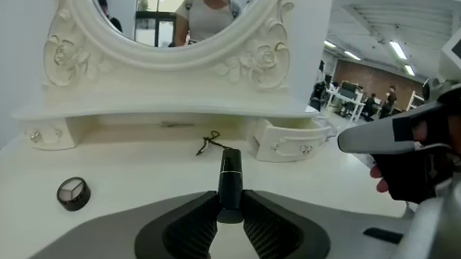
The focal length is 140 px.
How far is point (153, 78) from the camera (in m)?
0.290
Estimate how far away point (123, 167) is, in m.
0.198
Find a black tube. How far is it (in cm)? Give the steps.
Position in the image: (230, 180)
Endpoints: (218, 185), (242, 186)
Size in pixels = sqrt((242 - 218)^2 + (186 - 185)^2) = 24 px
Physical size ≈ 1.9 cm
Depth = focal length * physical size / size in pixels = 140 * 1.9 / 24 = 11.1 cm
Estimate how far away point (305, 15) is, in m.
0.359
